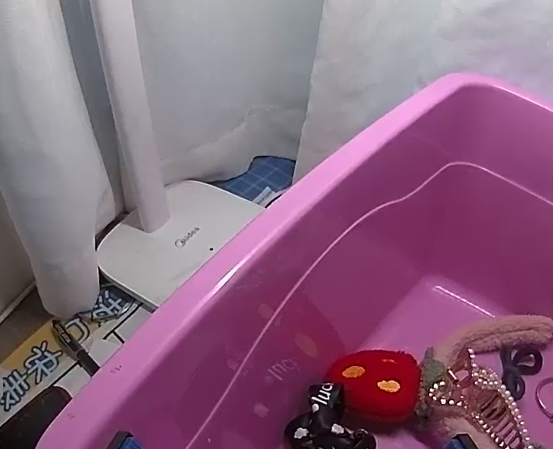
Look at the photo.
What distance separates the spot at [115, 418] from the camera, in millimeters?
134 millimeters
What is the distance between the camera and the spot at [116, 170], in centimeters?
39 centimeters
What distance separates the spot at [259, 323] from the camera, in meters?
0.20 meters
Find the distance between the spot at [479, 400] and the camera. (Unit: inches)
10 inches
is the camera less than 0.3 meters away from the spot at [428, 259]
no
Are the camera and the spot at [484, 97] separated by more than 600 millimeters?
no
